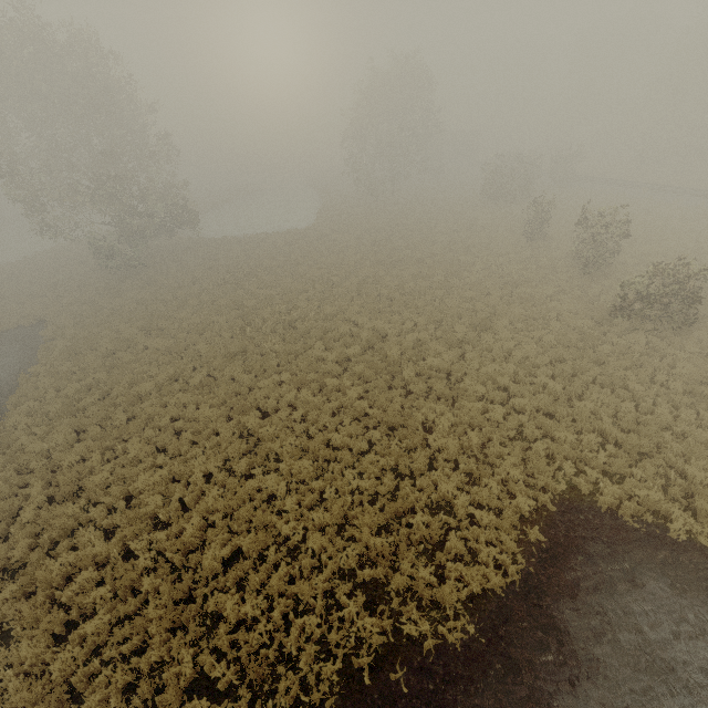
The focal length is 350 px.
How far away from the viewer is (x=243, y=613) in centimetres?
824

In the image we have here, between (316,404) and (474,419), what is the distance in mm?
5833

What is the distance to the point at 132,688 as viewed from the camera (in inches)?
295

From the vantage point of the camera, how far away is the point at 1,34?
22.7 meters

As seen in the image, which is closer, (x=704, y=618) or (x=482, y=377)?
(x=704, y=618)

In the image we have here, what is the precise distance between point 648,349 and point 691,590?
10.2m

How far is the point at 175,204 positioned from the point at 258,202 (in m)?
26.8

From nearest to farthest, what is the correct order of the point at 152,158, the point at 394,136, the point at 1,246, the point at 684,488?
the point at 684,488 → the point at 152,158 → the point at 394,136 → the point at 1,246

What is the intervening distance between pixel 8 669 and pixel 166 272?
28.3m

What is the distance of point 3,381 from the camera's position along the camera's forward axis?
18984 mm

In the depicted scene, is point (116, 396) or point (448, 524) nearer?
point (448, 524)

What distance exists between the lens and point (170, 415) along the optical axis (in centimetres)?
1427

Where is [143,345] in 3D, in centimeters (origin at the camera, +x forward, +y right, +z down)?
(2005, -1193, -47)

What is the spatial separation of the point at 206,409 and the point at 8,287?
1292 inches

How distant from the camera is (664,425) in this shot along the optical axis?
11.4 m

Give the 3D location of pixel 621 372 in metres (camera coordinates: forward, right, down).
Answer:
(13.15, 9.92, 0.68)

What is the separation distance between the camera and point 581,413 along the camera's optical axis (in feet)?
39.6

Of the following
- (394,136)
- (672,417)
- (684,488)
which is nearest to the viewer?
(684,488)

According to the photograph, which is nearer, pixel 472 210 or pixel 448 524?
pixel 448 524

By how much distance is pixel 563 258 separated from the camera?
76.8ft
